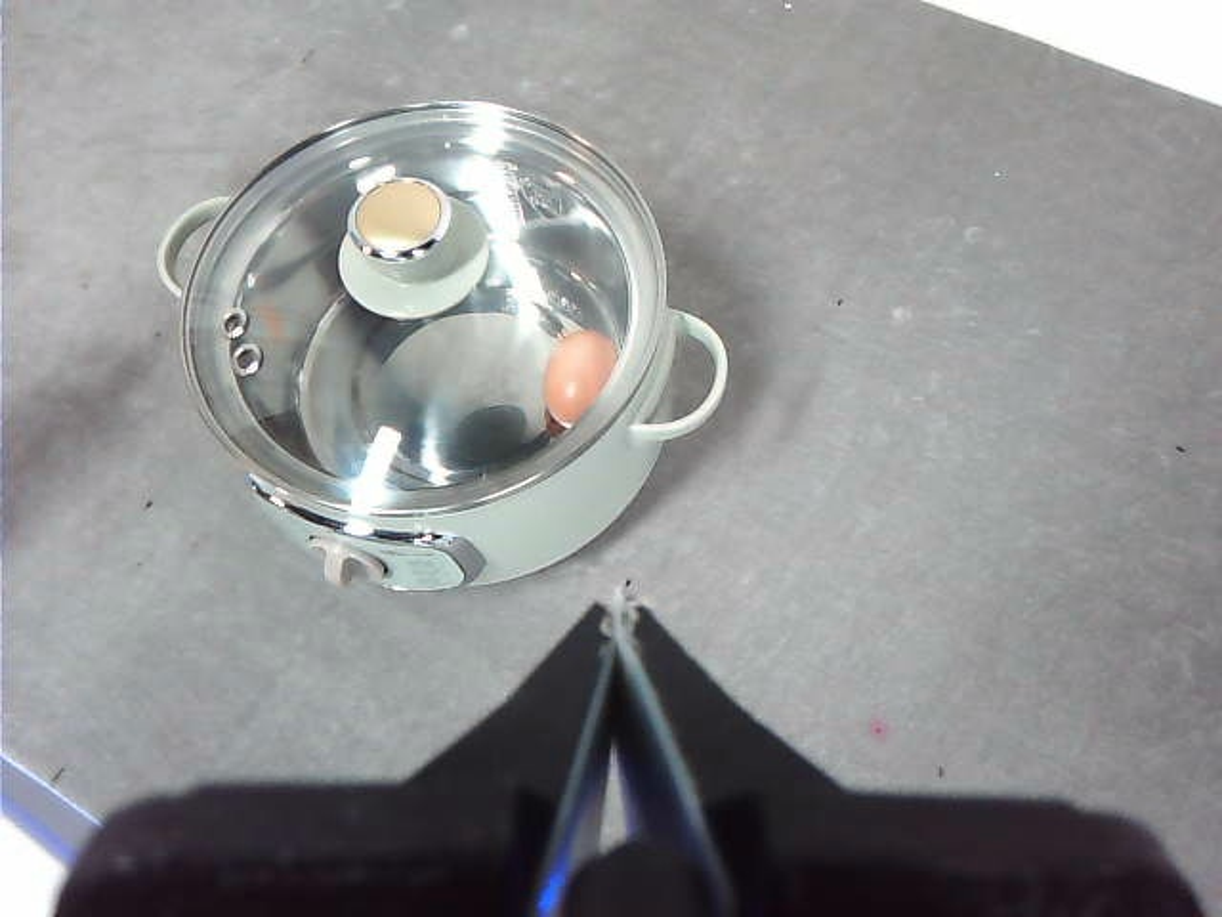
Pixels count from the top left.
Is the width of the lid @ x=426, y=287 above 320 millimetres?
no
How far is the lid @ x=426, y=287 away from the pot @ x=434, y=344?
approx. 16.6 centimetres
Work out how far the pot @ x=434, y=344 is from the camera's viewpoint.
approx. 55.0 centimetres
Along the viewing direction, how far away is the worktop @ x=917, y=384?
approx. 54.6 centimetres
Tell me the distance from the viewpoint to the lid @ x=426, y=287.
approx. 38.7 centimetres
